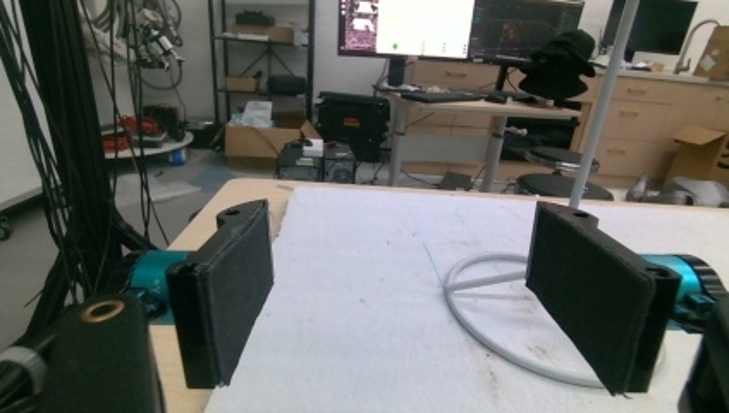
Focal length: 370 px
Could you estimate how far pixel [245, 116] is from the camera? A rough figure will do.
roughly 2.5 m
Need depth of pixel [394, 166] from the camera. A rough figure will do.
roughly 2.0 m
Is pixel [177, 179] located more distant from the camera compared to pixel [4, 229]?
yes
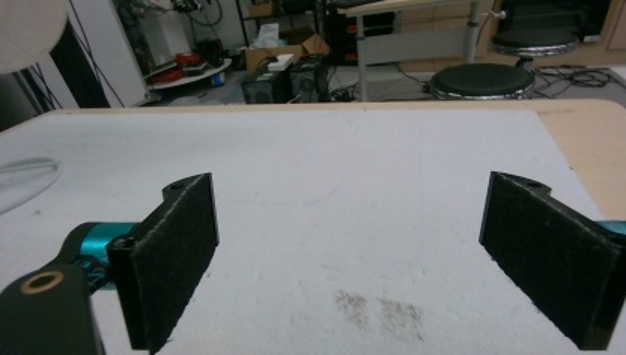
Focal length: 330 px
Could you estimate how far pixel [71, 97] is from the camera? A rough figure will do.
roughly 1.6 m
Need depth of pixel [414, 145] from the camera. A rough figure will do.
roughly 0.3 m
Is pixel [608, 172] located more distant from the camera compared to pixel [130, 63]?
no
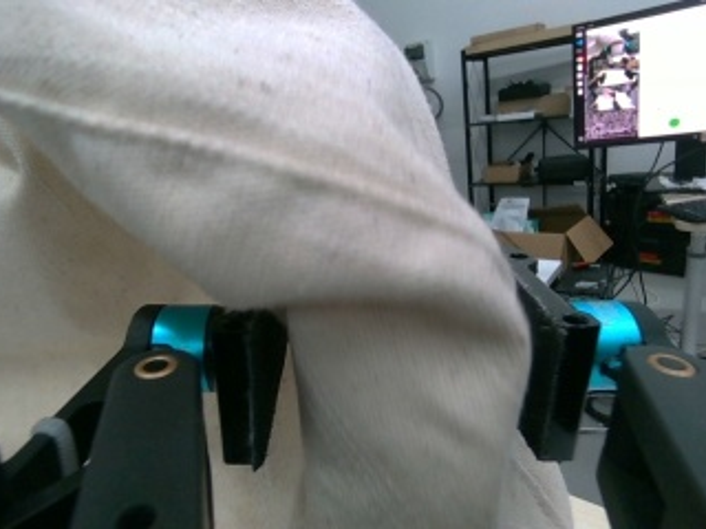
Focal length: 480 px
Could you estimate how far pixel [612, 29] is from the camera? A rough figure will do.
roughly 1.4 m
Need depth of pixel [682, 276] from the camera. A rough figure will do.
roughly 2.4 m
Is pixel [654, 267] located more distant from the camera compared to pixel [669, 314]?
yes
